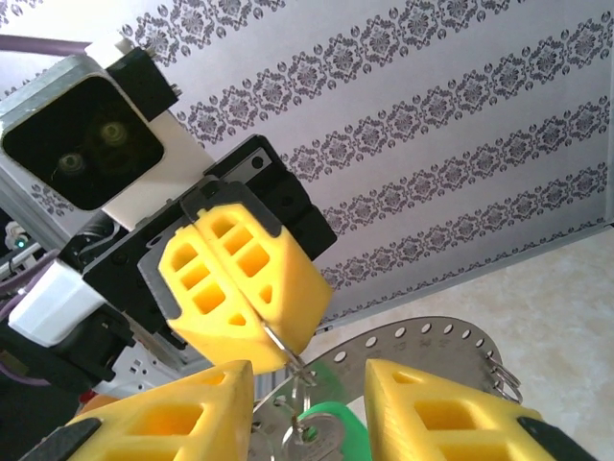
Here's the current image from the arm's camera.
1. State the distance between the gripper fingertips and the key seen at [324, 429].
About 23 mm
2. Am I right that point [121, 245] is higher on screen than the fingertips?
Yes
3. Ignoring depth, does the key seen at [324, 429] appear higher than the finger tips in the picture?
No
